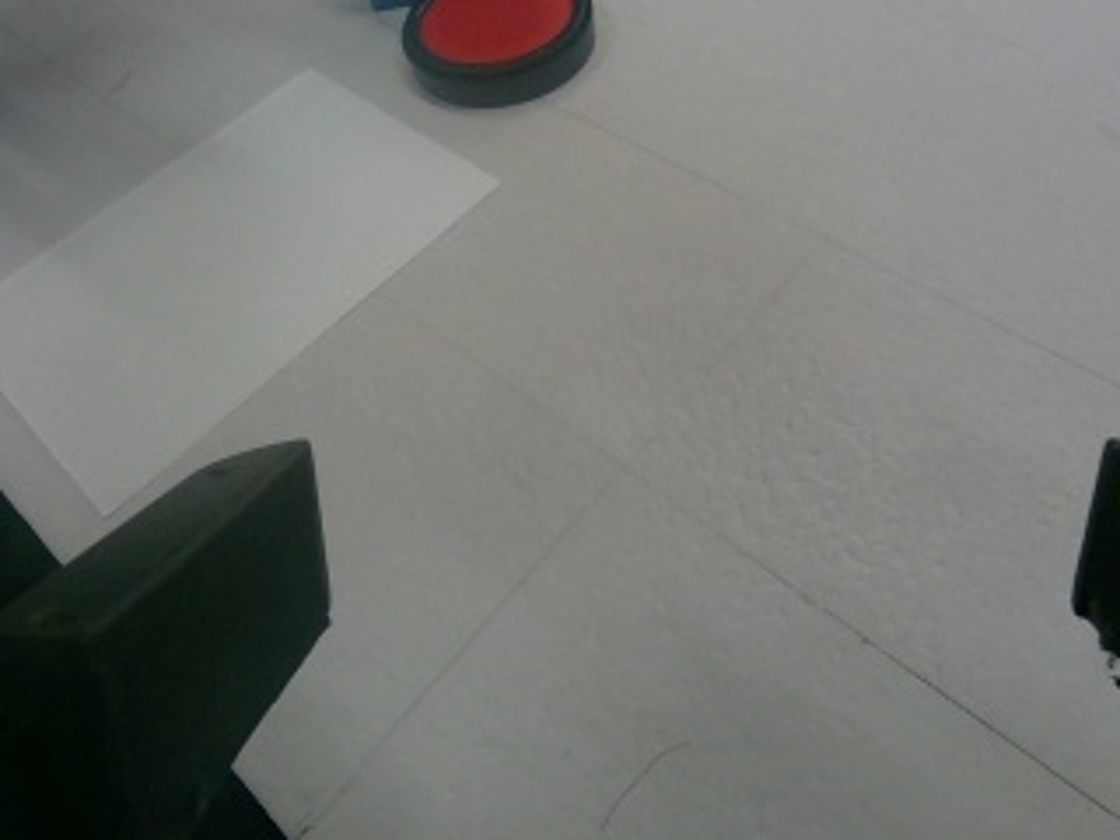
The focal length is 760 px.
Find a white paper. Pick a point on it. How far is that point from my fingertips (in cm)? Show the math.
Where the fingertips would meet: at (688, 463), depth ≈ 11.2 cm
White paper: at (162, 309), depth ≈ 23.2 cm
Forward = object depth - fingertip depth = 23.2 - 11.2 = 12.0 cm
Right of the fingertips ≈ -15.1 cm
Down from the fingertips ≈ -4.0 cm
Straight-line distance = √(forward² + right² + down²) = √(12.0² + (-15.1)² + (-4.0)²) = 19.7 cm
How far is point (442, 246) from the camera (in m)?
0.233
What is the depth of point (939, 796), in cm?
14.9
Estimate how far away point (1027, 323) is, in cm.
20.0
